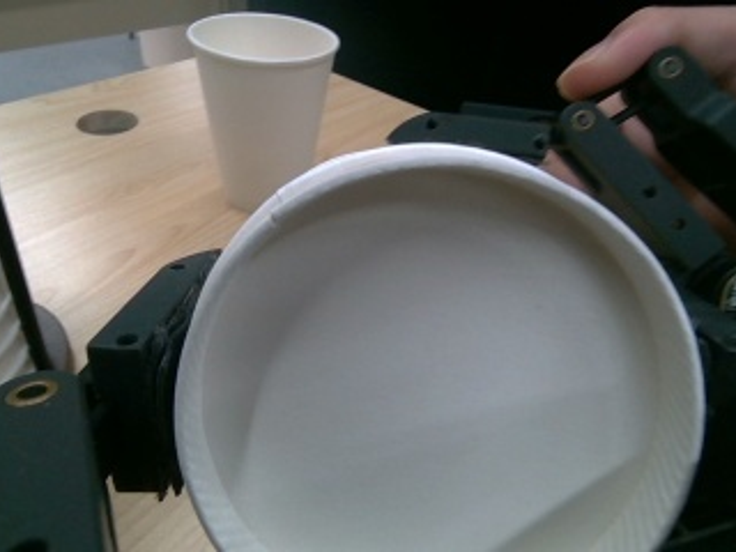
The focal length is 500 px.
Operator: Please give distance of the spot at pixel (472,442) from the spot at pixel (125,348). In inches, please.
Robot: 2.2 inches
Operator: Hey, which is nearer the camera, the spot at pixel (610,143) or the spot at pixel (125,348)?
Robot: the spot at pixel (125,348)
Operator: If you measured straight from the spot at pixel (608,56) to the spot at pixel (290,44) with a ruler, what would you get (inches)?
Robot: 9.7 inches
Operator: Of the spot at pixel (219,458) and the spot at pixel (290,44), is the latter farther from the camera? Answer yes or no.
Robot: yes
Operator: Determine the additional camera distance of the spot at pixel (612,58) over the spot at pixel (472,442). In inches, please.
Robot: 2.0 inches
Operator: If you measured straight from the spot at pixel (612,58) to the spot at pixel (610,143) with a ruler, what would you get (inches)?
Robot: 1.1 inches
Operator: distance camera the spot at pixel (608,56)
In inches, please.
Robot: 5.2 inches
